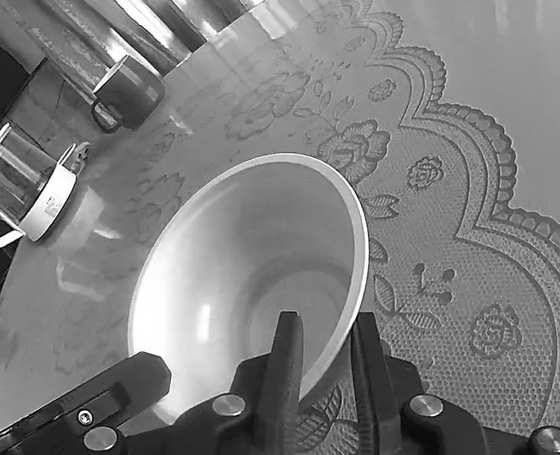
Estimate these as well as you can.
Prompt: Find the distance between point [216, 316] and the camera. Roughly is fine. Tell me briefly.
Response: Roughly 20 centimeters.

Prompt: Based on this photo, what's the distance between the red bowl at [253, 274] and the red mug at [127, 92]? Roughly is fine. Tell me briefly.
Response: Close to 46 centimeters.

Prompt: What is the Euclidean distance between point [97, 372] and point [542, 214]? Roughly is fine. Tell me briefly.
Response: roughly 31 centimeters

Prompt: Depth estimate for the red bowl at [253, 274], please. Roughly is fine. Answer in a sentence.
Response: Its depth is about 21 centimeters.

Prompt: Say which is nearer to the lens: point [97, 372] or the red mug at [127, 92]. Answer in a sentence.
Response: Point [97, 372] is closest.

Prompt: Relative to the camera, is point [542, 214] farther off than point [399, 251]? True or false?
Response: False

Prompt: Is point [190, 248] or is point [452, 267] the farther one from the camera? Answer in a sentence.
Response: I'd go with point [190, 248].

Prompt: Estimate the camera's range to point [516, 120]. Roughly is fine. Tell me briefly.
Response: Estimated at 18 centimeters.

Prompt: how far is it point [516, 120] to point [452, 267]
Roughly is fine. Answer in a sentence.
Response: The distance is about 9 centimeters.

